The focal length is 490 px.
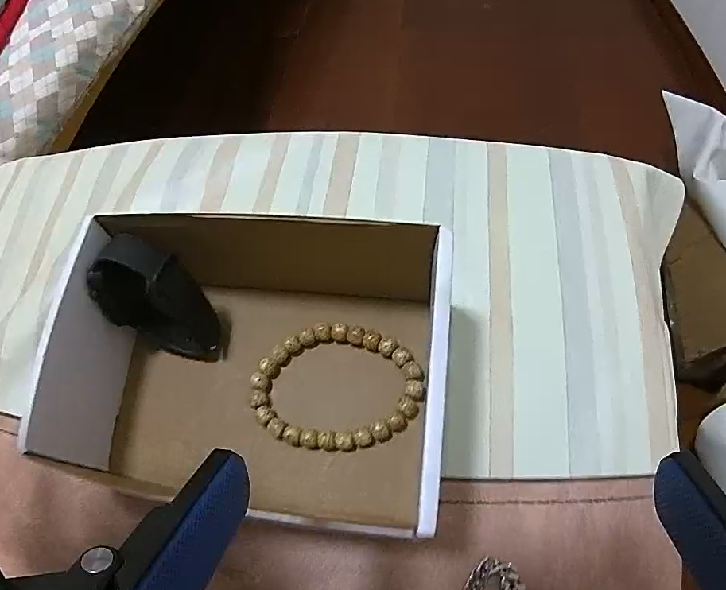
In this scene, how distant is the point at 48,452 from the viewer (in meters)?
0.186

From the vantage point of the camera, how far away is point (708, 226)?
552 millimetres

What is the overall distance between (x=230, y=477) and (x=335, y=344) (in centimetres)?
15.4

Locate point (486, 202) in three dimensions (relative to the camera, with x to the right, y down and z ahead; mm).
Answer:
(72, -56, 282)

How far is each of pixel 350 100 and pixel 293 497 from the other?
883 millimetres

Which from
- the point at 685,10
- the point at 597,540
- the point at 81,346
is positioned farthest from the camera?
the point at 685,10

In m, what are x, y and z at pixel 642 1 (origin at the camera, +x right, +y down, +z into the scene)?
(0.791, -0.913, 1.108)

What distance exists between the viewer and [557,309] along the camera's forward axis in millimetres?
248

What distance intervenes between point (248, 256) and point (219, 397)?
0.074 meters

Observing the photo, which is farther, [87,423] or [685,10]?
[685,10]

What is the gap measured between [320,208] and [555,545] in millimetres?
225

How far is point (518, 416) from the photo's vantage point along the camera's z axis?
0.743 ft

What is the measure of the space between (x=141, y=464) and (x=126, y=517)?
1.23 inches

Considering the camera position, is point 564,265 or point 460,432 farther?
point 564,265

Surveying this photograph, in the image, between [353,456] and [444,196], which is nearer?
[353,456]

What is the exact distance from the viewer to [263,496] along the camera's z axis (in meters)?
0.221

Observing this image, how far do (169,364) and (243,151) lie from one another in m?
0.150

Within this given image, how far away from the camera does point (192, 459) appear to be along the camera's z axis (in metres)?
0.233

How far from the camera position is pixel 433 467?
0.505 ft

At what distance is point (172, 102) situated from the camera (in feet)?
3.316

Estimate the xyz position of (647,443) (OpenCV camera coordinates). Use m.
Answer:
(0.142, 0.076, 0.211)

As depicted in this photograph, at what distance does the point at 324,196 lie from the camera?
294mm

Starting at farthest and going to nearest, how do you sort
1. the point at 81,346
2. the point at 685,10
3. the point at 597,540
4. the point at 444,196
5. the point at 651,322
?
1. the point at 685,10
2. the point at 444,196
3. the point at 651,322
4. the point at 81,346
5. the point at 597,540
